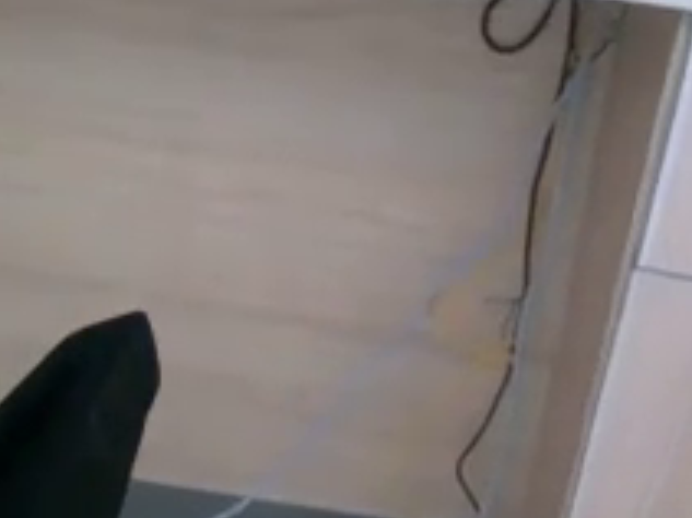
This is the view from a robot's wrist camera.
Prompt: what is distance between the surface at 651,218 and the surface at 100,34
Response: Somewhere around 71.6 centimetres.

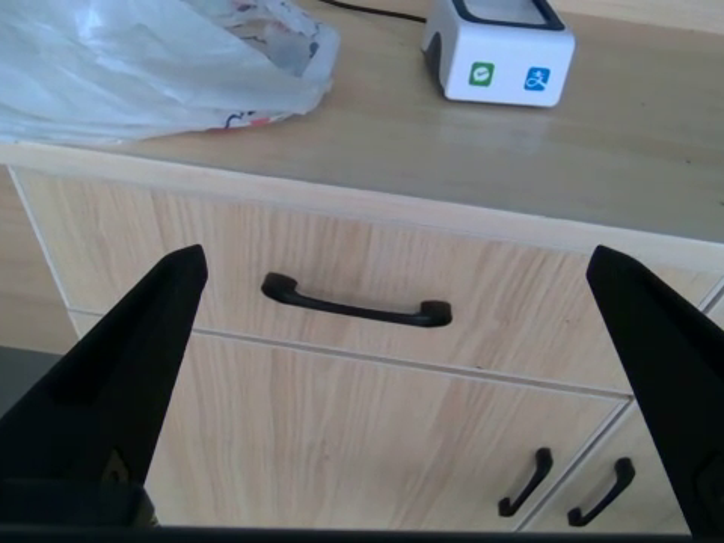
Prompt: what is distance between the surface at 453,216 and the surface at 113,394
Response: Somewhere around 22.7 centimetres.

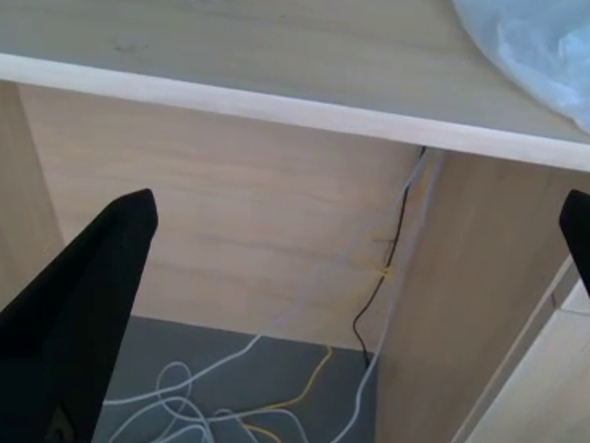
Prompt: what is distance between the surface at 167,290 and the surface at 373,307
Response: Somewhere around 47.5 centimetres.

